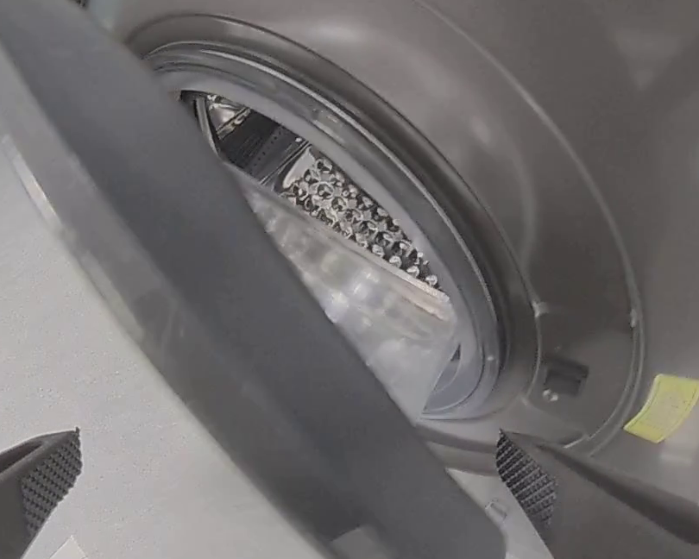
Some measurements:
Estimate how far from the lens the spot at x=228, y=86 is. Roughly is fine.
19 cm
camera to the spot at x=462, y=162 longer than camera to the spot at x=520, y=95?
yep
The spot at x=520, y=95 is how far from the spot at x=462, y=162? Roughly is fine.
4 cm
Measure the straight-line distance from the spot at x=585, y=345 to the spot at x=652, y=341. Roughly is fine.
3 cm
From the camera's point of view, is the spot at x=585, y=345 or the spot at x=681, y=177 farther away?
the spot at x=585, y=345
